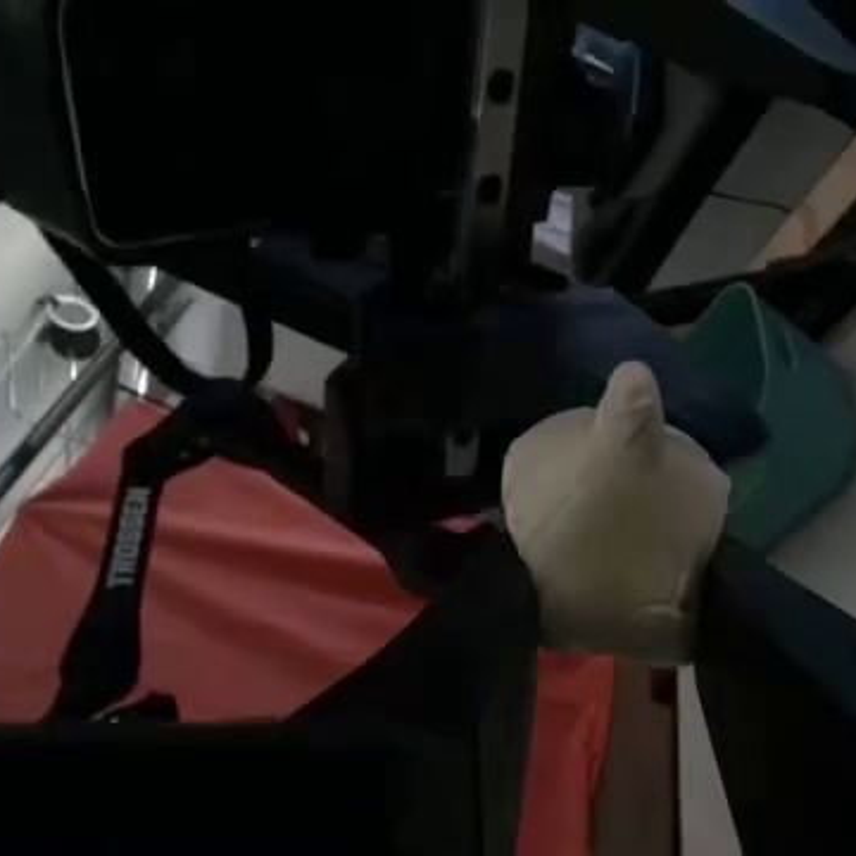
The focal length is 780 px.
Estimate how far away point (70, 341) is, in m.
3.37
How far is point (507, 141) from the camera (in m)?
0.16
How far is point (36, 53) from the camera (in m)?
0.12
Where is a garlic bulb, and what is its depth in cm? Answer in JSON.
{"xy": [607, 514], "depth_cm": 9.8}
